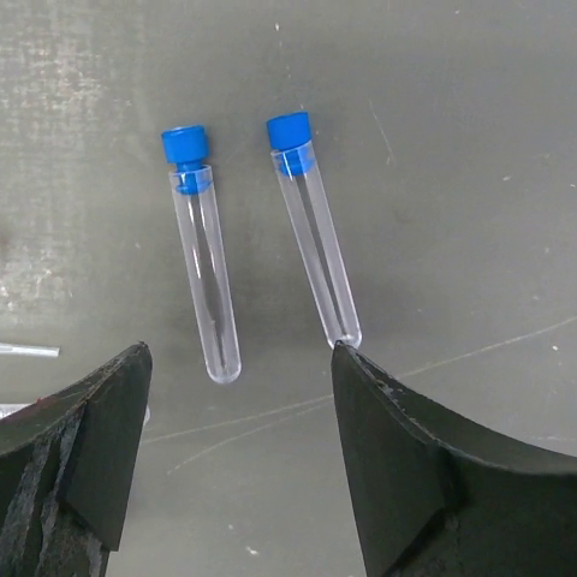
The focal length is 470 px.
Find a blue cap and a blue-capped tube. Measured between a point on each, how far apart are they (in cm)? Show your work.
Blue cap: pixel (289, 131), depth ≈ 13.8 cm
Blue-capped tube: pixel (184, 143), depth ≈ 13.4 cm
Offset in the image plane ≈ 3.0 cm
Depth offset = 13.8 - 13.4 = 0.4 cm
Straight-line distance = √(offset in the image plane² + depth offset²) = √(3.0² + 0.4²) = 3.0 cm
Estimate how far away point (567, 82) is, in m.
0.152
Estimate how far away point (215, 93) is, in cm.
14.1
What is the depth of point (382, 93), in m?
0.147
